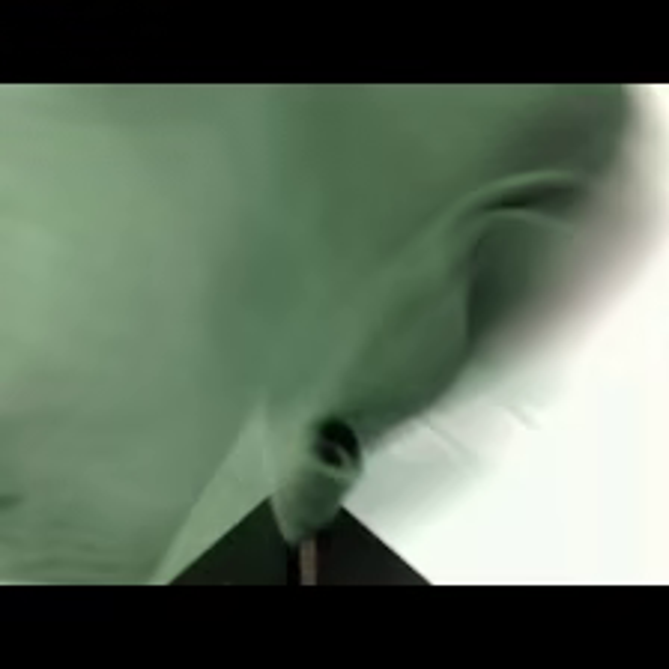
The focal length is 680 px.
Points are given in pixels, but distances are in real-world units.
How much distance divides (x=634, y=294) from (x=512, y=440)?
5.9 cm

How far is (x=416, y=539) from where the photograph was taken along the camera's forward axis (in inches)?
10.05

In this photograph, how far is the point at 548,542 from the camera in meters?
0.218

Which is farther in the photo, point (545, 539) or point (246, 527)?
point (545, 539)

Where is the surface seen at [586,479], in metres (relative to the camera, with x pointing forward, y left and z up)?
(0.202, -0.087, -0.032)

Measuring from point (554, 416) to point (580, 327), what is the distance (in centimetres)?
2.9

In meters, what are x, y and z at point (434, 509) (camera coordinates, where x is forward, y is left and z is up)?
(0.245, -0.052, -0.049)

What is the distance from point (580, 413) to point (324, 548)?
0.304ft

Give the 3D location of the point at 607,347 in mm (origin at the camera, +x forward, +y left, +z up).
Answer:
(186, -86, 6)

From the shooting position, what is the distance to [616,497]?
198mm

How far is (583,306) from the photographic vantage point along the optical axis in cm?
18.8

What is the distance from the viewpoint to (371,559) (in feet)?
0.464

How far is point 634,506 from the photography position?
0.195 meters

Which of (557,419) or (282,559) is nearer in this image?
(282,559)

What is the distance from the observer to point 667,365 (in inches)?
6.92

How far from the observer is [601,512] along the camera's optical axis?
202 millimetres

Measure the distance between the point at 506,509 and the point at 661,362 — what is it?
0.073 m

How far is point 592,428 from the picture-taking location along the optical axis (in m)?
0.195

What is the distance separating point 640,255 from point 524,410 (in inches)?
2.25

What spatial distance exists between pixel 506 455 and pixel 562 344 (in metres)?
0.043

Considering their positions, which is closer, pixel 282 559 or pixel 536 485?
pixel 282 559
